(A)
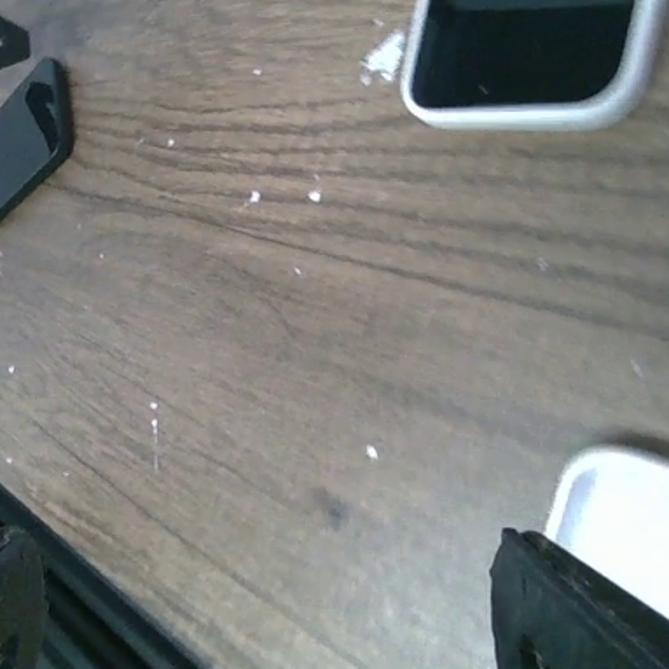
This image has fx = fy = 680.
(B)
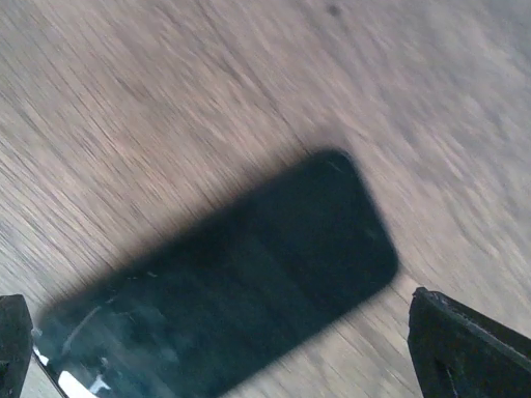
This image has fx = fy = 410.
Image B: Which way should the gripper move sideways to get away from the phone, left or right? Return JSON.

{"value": "right"}

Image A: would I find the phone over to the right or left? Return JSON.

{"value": "right"}

